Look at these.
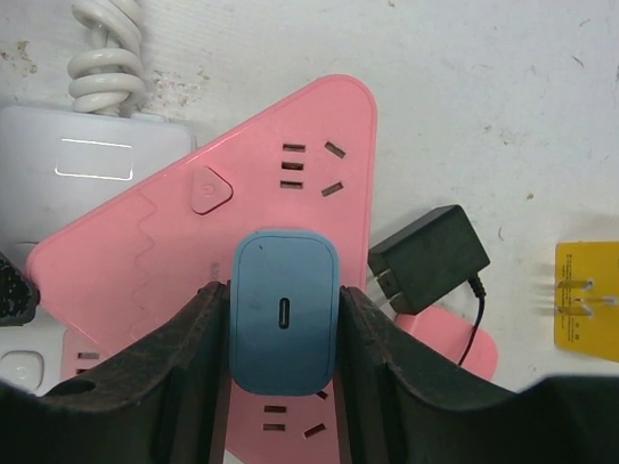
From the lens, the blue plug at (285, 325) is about 128 millimeters away.
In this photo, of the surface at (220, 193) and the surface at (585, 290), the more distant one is the surface at (585, 290).
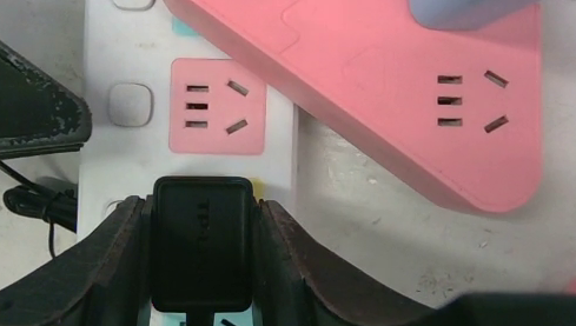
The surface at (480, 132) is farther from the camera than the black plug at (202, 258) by 29 millimeters.
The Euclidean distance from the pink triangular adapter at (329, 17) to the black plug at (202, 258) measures 80 millimeters.
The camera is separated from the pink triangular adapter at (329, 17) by 155 millimeters.
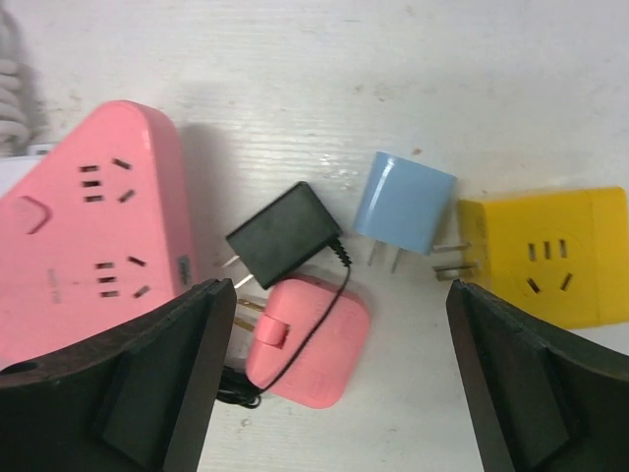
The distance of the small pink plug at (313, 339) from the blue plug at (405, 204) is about 87 millimeters.
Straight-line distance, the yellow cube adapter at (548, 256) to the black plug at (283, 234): 122 millimeters.
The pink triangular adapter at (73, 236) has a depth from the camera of 190 millimeters.
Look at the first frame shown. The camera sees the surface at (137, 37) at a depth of 210 millimeters.
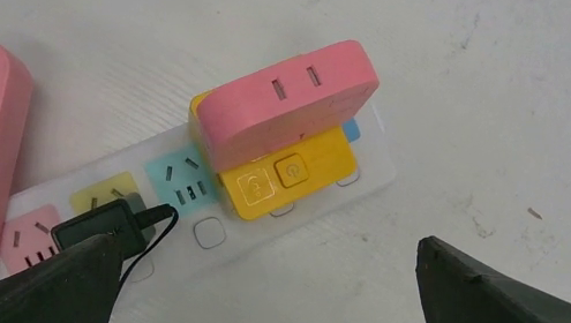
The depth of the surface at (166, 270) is 266 millimeters.
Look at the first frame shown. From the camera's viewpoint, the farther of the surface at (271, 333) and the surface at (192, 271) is the surface at (192, 271).
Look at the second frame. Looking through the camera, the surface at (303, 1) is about 154 millimeters away.
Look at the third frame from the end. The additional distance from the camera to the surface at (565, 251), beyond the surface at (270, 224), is 68 millimeters.
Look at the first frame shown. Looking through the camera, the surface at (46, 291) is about 159 millimeters away.
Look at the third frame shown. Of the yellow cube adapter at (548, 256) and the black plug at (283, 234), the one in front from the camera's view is the yellow cube adapter.
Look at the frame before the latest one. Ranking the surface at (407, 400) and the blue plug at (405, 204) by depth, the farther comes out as the surface at (407, 400).
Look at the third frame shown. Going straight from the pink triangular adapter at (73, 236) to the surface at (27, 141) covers 98 millimeters.
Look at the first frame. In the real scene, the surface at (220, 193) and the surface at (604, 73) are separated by 264 millimeters, point to point.
